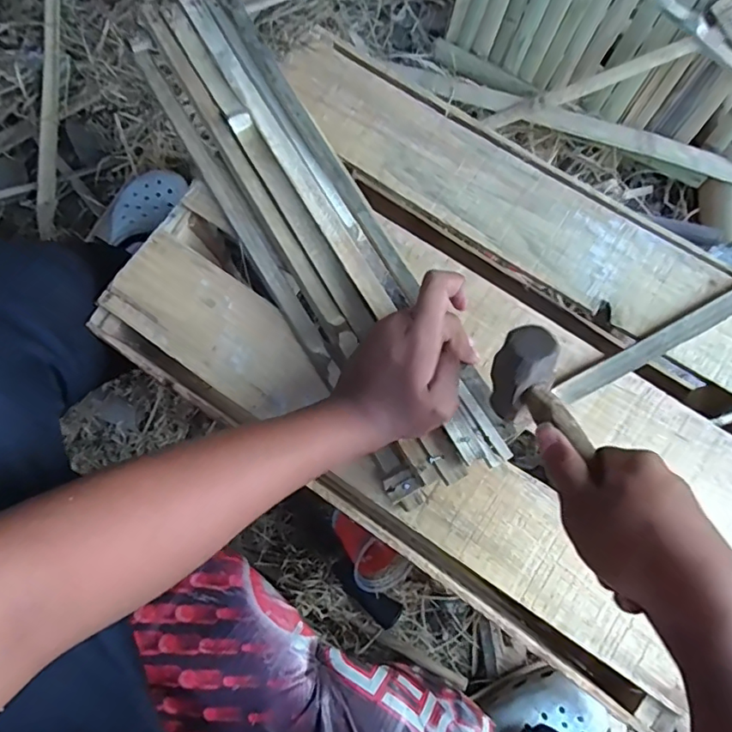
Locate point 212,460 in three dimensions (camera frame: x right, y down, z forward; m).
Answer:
(-0.094, 0.058, 0.327)

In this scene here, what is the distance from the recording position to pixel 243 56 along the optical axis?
0.519 metres

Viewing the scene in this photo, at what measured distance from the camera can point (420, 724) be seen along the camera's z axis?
49.8 cm

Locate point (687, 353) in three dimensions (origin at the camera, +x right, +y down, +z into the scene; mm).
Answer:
(269, -10, 453)

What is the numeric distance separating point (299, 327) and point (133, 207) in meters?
0.486

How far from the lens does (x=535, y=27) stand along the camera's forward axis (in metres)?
0.849

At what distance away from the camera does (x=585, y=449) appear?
341 millimetres

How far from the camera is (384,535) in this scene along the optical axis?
445 mm

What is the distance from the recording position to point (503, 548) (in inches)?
17.29

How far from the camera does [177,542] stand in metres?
0.311

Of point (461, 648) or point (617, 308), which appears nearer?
point (617, 308)

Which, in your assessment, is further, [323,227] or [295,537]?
[295,537]

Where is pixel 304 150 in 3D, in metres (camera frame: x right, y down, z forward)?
(-0.057, -0.197, 0.497)

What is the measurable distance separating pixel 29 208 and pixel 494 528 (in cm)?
91.2

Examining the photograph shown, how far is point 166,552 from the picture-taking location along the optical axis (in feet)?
1.009

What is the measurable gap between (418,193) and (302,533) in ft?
1.592

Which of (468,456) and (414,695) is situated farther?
(414,695)

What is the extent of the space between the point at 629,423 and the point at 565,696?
0.380 meters

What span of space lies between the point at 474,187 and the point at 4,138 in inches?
32.53

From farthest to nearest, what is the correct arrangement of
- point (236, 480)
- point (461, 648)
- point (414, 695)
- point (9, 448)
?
point (461, 648)
point (414, 695)
point (9, 448)
point (236, 480)

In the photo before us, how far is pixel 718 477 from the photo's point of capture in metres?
0.436

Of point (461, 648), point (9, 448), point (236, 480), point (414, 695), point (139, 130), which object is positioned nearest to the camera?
point (236, 480)

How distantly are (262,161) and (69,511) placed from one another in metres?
0.350
